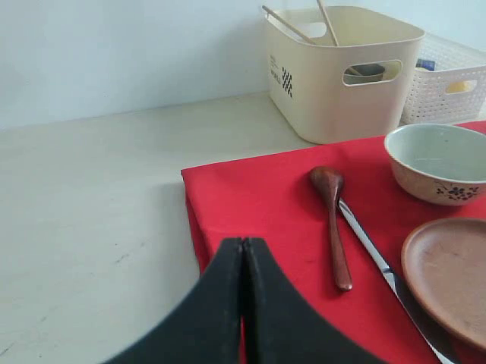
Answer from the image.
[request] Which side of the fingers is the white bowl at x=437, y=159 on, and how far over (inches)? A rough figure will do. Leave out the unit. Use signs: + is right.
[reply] 9
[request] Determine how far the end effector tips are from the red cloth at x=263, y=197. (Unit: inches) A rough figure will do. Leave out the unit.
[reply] 12
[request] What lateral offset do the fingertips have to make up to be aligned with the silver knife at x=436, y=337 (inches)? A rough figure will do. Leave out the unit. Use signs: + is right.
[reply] 6
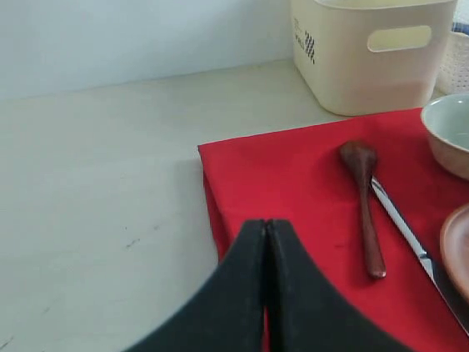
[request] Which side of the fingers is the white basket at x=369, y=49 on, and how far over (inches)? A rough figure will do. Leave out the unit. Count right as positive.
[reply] 5
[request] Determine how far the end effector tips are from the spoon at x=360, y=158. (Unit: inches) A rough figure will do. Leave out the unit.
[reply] 12
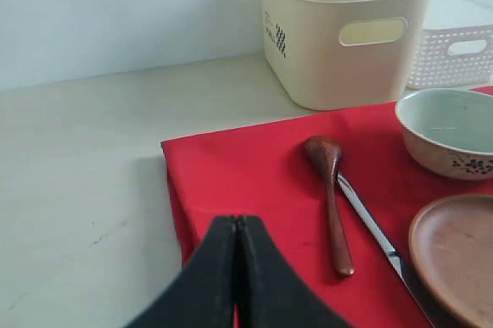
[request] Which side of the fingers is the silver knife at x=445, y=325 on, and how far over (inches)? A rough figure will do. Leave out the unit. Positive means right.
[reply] 5
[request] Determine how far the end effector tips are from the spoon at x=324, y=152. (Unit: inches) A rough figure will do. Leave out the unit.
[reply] 12
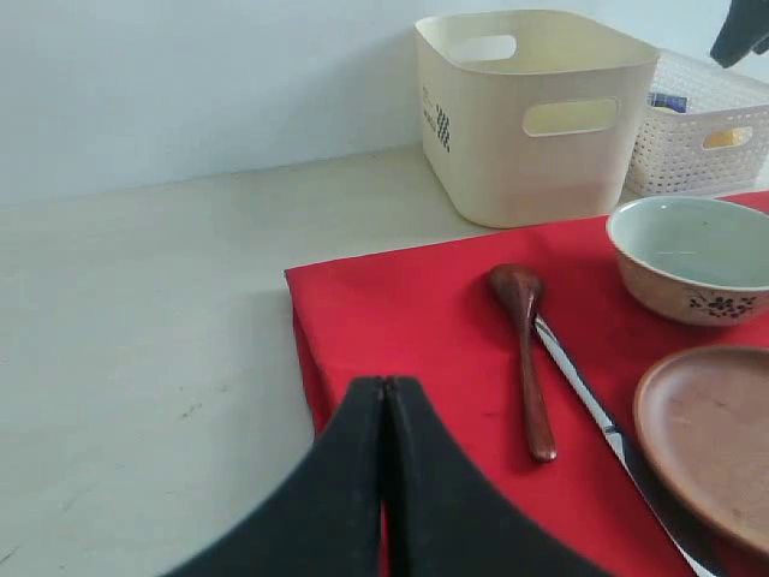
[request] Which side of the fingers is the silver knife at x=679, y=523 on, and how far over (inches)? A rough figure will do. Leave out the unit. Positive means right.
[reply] 6
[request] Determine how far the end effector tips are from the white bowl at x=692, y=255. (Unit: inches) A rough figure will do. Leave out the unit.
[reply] 16
